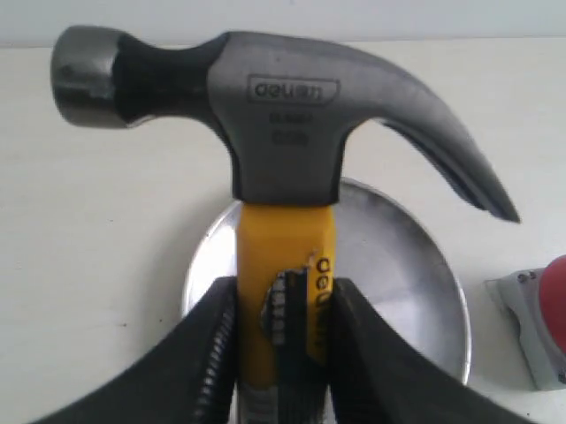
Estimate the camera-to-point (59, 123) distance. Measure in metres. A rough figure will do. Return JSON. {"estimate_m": 0.33}
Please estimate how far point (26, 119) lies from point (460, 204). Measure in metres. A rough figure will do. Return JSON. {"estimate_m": 0.36}
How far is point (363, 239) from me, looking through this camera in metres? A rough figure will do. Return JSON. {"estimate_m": 0.34}
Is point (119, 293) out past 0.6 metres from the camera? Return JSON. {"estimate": false}
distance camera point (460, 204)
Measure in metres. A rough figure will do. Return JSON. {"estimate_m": 0.38}
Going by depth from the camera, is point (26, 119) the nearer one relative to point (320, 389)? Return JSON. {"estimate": false}
